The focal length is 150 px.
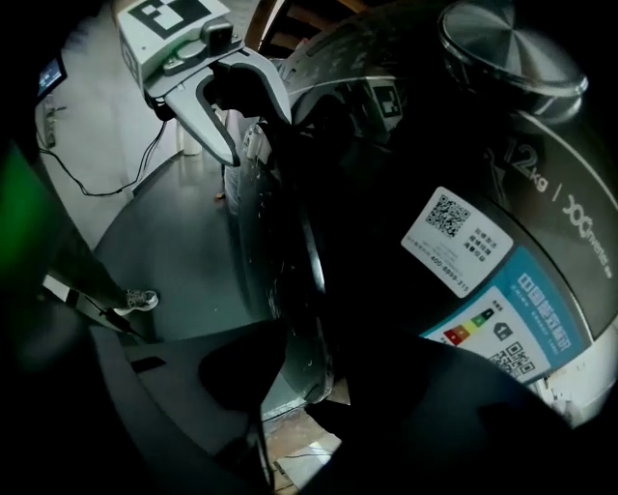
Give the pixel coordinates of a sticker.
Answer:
(455, 241)

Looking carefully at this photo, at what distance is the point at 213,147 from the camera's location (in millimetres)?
103

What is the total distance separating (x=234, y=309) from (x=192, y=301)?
0.227 m

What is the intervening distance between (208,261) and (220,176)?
160.0 cm

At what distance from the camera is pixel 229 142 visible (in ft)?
0.351

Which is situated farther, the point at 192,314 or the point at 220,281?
the point at 220,281

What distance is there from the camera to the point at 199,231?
922 mm

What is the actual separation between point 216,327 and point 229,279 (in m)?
0.260

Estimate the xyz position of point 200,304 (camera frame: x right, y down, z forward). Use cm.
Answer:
(-55.4, 26.9, 59.2)

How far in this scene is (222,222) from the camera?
104.2 cm

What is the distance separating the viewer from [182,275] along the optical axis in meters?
0.659

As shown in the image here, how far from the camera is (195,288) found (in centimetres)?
63.4

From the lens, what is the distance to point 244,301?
67.2 cm

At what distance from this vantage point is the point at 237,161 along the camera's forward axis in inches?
4.76

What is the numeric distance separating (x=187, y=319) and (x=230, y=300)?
0.757 ft

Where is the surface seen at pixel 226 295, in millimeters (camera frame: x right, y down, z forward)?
(-439, 234, 664)
